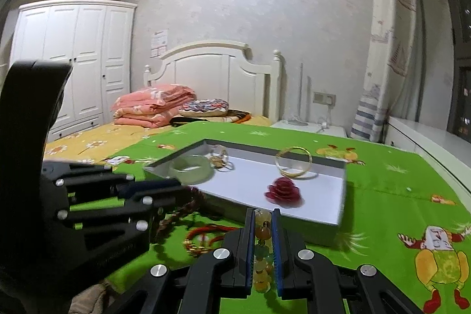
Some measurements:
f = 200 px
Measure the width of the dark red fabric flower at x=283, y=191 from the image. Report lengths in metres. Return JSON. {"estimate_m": 0.041}
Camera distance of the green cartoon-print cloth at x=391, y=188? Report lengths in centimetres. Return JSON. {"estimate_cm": 30.4}
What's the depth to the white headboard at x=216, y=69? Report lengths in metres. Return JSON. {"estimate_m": 1.587}
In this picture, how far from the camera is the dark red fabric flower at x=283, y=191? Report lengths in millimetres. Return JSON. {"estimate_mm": 260}
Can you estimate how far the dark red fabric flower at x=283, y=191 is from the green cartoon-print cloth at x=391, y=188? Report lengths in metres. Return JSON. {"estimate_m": 0.209}
